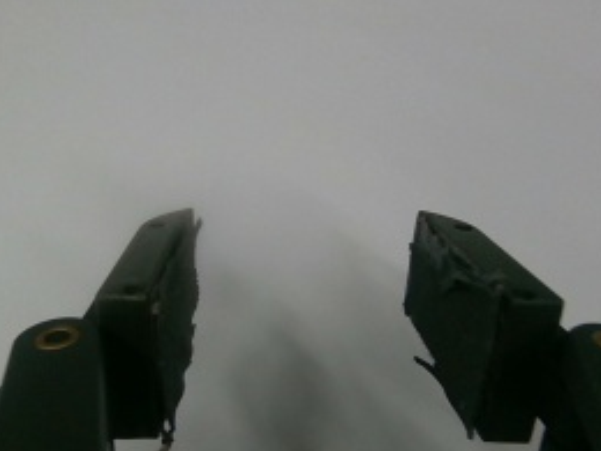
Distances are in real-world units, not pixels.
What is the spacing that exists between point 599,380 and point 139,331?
5.8cm

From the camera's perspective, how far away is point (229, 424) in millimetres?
123

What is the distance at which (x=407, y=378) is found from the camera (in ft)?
0.44

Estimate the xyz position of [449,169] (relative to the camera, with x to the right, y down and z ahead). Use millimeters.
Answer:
(52, -19, 182)

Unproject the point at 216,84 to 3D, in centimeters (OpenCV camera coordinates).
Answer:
(-3.4, -5.6, 19.6)

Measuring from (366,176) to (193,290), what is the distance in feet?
0.32

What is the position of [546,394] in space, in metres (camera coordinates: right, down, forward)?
(0.034, 0.024, 0.074)

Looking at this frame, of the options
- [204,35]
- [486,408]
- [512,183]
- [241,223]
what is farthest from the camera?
[204,35]

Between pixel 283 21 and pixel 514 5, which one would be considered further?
pixel 514 5

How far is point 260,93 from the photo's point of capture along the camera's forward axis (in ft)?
0.64

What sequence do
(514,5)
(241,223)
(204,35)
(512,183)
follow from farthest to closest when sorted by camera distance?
(514,5)
(204,35)
(512,183)
(241,223)

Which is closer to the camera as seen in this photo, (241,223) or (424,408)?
(424,408)

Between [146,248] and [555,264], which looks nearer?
[146,248]

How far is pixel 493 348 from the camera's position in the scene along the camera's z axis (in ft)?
0.24

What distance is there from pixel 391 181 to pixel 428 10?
11.3 cm

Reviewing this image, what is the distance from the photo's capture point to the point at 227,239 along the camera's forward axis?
15.4 centimetres

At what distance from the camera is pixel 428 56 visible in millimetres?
220

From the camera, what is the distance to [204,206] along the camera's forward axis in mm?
161

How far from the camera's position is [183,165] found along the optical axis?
17.0cm

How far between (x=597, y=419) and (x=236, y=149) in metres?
0.14

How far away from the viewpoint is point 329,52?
0.22 meters

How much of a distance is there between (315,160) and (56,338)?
12.4 cm

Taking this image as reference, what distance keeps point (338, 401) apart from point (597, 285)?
89 millimetres
